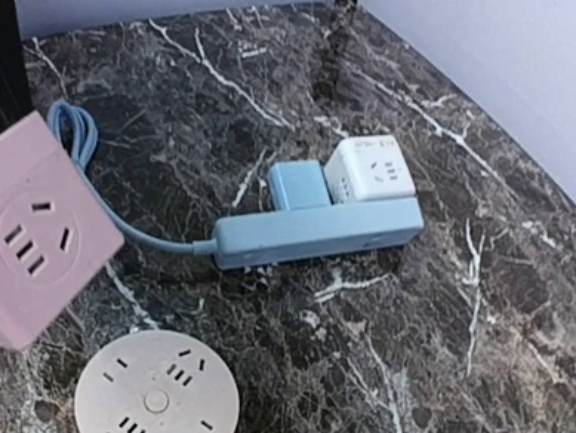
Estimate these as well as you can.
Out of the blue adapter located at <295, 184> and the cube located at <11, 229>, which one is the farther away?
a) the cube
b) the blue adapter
b) the blue adapter
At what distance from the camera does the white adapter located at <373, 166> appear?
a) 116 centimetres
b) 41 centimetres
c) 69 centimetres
b) 41 centimetres
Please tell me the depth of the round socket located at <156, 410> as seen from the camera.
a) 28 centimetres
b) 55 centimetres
a) 28 centimetres
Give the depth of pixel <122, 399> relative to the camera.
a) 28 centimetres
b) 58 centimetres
a) 28 centimetres
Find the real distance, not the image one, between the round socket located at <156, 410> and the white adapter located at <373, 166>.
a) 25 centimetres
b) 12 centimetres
a) 25 centimetres
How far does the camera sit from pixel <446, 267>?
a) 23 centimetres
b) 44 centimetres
b) 44 centimetres
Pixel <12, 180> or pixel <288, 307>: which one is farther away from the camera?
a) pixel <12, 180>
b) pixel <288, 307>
b) pixel <288, 307>
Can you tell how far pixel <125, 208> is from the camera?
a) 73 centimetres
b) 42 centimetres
b) 42 centimetres
